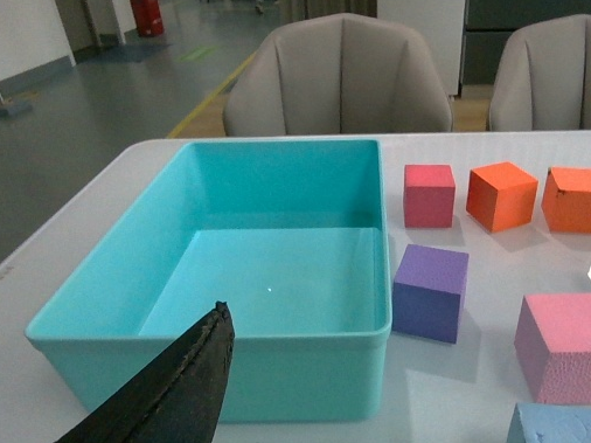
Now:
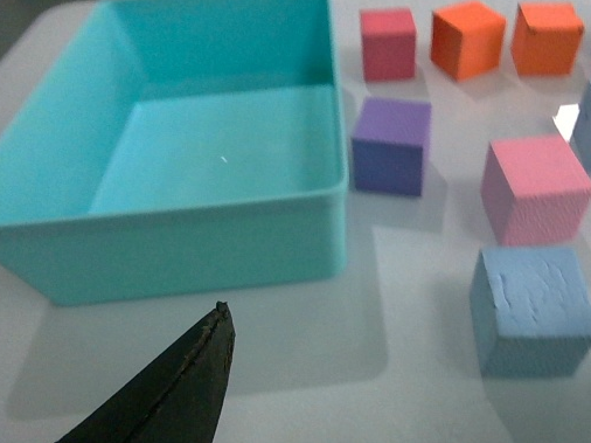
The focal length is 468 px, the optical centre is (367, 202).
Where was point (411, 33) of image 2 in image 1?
[450, 188]
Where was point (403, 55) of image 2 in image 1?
[442, 206]
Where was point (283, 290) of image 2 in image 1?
[315, 429]
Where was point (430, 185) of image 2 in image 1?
[465, 332]
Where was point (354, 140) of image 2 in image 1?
[395, 283]
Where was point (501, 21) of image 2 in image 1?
[533, 182]
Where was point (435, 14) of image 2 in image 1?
[472, 172]
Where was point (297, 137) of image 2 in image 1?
[339, 274]
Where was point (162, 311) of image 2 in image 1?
hidden
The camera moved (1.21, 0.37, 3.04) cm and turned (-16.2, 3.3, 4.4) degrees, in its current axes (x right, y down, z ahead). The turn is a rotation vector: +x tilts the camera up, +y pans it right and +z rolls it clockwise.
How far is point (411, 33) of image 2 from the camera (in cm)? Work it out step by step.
Match in image 1: (450, 188)
Lens distortion: small
Without the rotation = (450, 188) rotated by (16.2, -3.3, -4.4) degrees = (419, 46)
Shift in y = 46 - 33 = 13 px
Pixels from centre = 46 - 202 = -156 px
Depth = (focal length · move down - pixels from centre · move ahead) / shift = (468 · 0.37 - (-156) · 3.04) / 13 = (173.16 - (-474.24)) / 13 = 647.4 / 13 = 49.8 cm
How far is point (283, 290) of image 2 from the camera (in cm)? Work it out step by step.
Match in image 1: (315, 429)
Lens distortion: small
Without the rotation = (315, 429) rotated by (16.2, -3.3, -4.4) degrees = (305, 287)
Shift in x = 305 - 283 = 22 px
Pixels from centre = 305 - 367 = -62 px
Depth = (focal length · move right - pixels from centre · move ahead) / shift = (468 · 1.21 - (-62) · 3.04) / 22 = (566.28 - (-188.48)) / 22 = 754.76 / 22 = 34.3 cm
